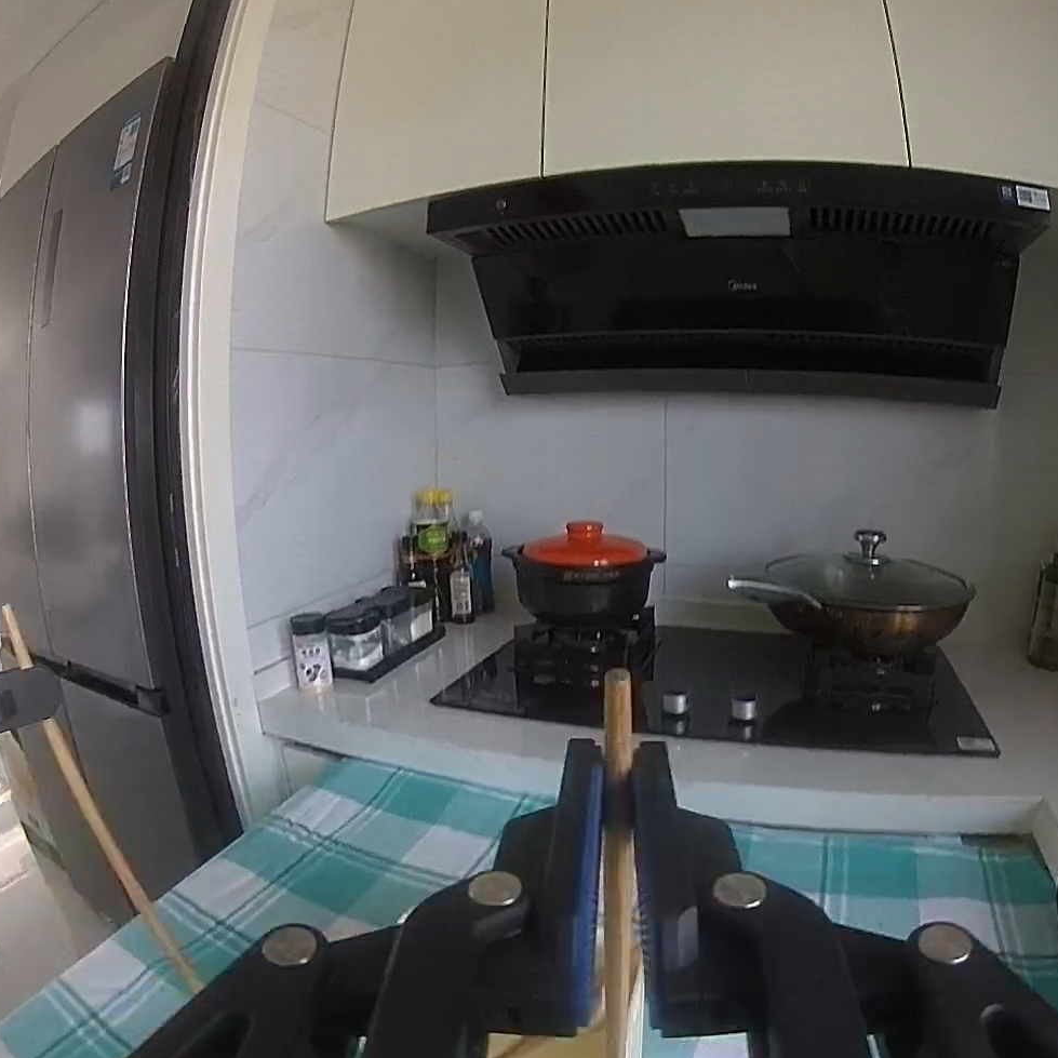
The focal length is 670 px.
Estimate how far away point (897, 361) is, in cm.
98.9
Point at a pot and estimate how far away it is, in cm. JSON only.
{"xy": [585, 577], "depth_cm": 94.7}
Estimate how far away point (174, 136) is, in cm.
62.1
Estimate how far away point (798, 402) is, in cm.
113.7
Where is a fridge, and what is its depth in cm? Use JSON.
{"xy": [63, 391], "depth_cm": 81.0}
